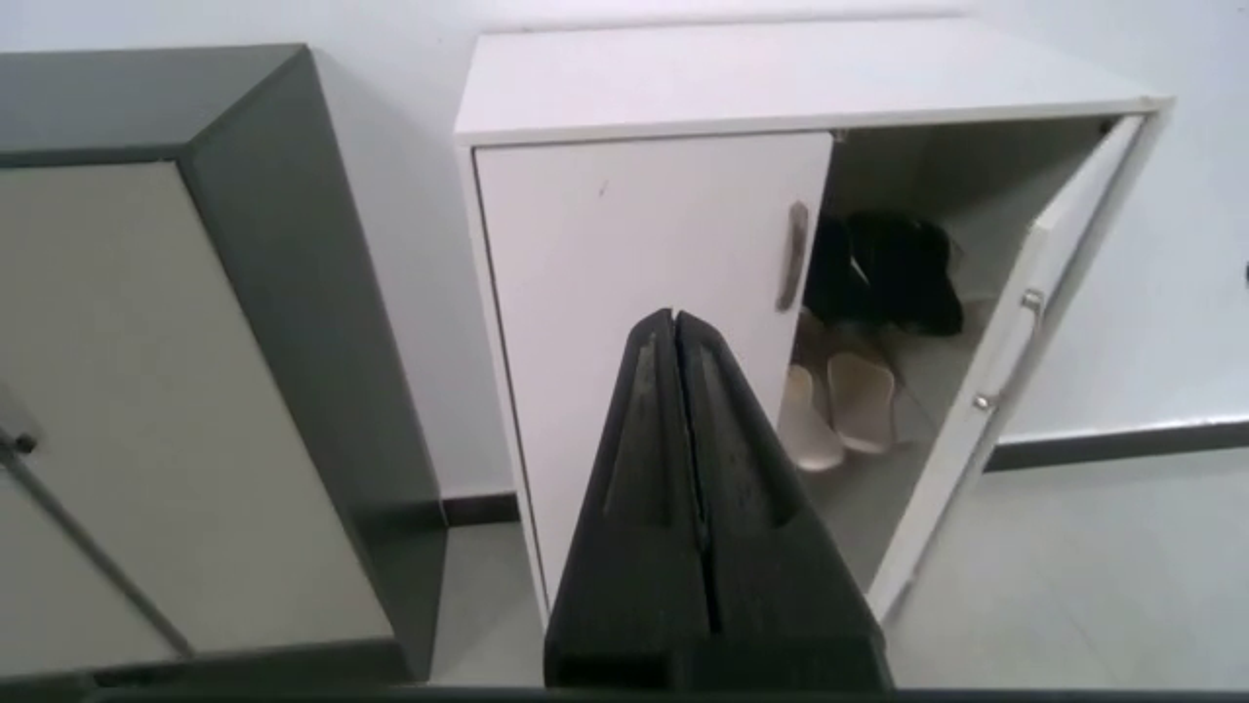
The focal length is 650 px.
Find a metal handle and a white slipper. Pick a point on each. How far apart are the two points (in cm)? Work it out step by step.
Metal handle: pixel (801, 217), depth ≈ 43.2 cm
White slipper: pixel (861, 379), depth ≈ 76.4 cm
Offset across the image ≈ 20.4 cm
Depth offset = 76.4 − 43.2 = 33.2 cm
Distance = √(offset across the image² + depth offset²) = √(20.4² + 33.2²) = 39.0 cm
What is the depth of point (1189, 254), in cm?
86.2
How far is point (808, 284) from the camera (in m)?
0.58
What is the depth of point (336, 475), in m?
0.58
